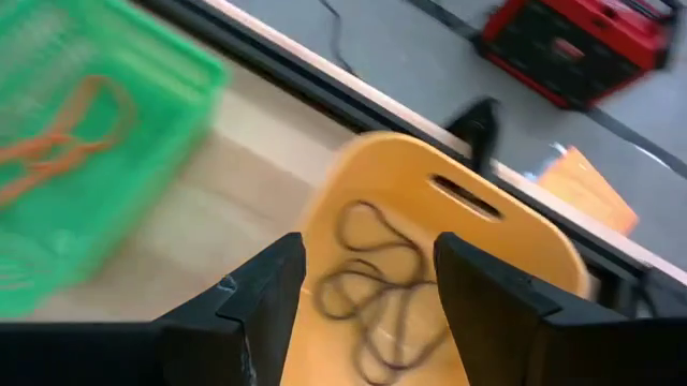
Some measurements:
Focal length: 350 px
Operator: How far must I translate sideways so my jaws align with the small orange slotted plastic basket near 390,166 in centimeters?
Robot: right: 1.7
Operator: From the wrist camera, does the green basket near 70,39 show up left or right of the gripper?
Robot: left
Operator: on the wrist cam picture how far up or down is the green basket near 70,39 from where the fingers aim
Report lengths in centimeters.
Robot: up: 6.7
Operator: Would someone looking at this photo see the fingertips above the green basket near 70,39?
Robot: no
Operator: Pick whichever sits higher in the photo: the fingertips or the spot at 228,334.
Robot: the fingertips
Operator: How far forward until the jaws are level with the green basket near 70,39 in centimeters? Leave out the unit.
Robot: 13.3
